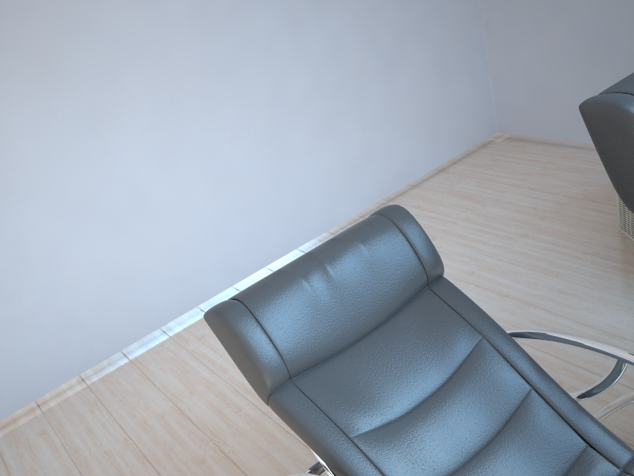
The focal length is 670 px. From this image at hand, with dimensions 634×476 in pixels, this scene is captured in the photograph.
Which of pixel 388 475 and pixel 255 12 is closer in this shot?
pixel 388 475

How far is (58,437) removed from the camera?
10.3 feet

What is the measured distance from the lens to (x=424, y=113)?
4558 millimetres

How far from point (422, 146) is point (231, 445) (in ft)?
8.52

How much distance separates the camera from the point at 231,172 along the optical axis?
3.77 metres

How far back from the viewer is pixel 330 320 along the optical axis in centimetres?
198

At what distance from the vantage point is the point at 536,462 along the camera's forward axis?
1.83 m

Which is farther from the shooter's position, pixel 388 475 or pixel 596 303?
pixel 596 303

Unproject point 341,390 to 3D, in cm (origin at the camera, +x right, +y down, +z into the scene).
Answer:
(7, 43, 189)

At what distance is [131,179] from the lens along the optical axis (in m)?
3.42

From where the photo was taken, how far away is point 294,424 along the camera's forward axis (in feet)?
5.96

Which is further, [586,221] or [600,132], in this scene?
[586,221]

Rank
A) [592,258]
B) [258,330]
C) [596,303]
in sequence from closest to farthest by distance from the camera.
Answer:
[258,330] < [596,303] < [592,258]

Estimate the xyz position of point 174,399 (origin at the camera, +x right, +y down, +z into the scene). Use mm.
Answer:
(-682, 768, 3174)

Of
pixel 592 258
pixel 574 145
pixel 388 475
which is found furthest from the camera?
pixel 574 145

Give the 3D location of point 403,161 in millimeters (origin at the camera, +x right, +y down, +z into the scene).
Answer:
(579, -514, 4539)

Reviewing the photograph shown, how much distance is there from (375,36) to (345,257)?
98.1 inches

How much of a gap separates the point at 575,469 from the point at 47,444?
2360 mm

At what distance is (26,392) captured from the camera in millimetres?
3343

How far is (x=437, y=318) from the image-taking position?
2074 millimetres

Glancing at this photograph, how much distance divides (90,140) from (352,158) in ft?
5.52

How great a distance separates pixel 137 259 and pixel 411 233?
6.20 ft

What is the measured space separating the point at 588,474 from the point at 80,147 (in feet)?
8.48
